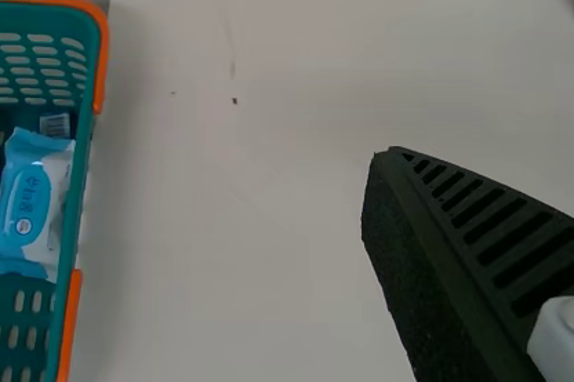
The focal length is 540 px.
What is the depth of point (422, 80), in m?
0.51
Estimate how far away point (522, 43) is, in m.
0.54
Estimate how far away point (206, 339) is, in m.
0.41
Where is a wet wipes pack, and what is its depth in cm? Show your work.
Position in the image: (21, 242)
Edge pixels: (18, 271), (37, 134)
Apparent span = sqrt((37 - 18)^2 + (271 - 134)^2) = 138 px
Physical span: about 14.1 cm
Depth = focal length * physical span / apparent span = 540 * 14.1 / 138 = 55.2 cm
